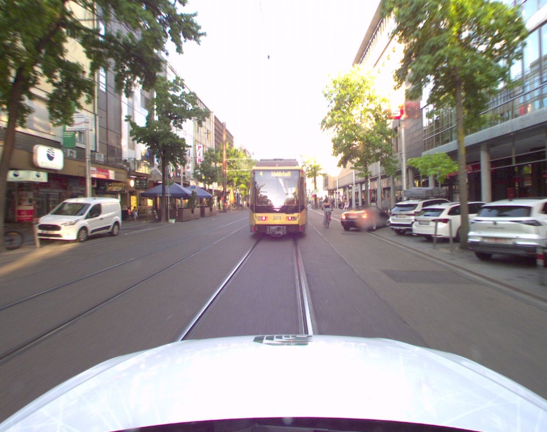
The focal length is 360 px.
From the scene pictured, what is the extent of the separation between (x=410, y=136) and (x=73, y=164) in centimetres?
2220

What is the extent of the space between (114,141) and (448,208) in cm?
2500

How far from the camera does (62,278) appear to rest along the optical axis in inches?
305

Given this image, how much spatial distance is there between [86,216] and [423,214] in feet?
44.7

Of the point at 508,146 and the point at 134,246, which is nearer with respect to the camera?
the point at 134,246

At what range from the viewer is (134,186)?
105 feet

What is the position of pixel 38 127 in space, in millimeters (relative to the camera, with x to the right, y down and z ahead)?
(-13233, -4932, 20241)

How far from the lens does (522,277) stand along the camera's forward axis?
7.32m

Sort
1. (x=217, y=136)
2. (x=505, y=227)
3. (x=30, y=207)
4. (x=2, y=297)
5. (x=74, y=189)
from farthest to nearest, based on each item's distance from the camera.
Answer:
(x=217, y=136)
(x=74, y=189)
(x=30, y=207)
(x=505, y=227)
(x=2, y=297)

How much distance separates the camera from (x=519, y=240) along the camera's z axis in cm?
812

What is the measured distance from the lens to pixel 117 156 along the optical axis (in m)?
28.9

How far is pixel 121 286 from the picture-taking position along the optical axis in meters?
6.89

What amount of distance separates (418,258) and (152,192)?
25.3 meters

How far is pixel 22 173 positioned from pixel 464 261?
18077mm

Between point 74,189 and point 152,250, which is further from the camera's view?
point 74,189

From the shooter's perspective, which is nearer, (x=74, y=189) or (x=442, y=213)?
(x=442, y=213)

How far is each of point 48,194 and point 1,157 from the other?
24.4 ft

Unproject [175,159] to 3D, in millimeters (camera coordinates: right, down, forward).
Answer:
(-8189, -4720, 30011)

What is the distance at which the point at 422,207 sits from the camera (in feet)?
51.0

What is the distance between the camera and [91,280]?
293 inches

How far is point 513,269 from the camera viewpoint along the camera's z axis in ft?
27.1

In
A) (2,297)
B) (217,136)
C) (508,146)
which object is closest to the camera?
(2,297)

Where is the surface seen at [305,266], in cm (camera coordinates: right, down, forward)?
(76, 116, 845)
